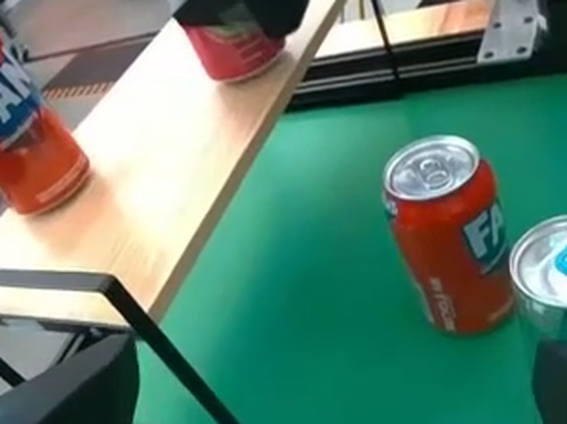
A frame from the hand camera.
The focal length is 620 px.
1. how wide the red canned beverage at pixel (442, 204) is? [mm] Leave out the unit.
61
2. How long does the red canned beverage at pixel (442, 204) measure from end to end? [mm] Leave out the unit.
128
